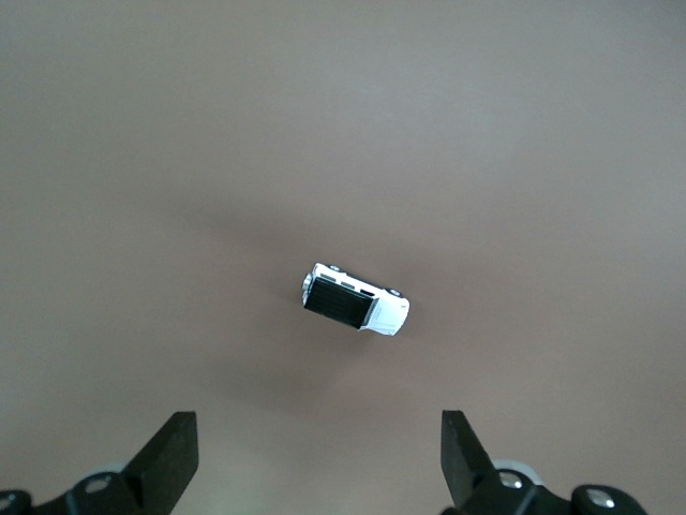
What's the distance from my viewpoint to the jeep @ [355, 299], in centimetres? roughly 48 cm
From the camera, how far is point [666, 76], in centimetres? roughly 45 cm
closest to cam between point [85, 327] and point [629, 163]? point [629, 163]
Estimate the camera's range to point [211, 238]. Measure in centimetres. roughly 52 cm
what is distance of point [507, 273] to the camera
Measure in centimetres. roughly 51 cm
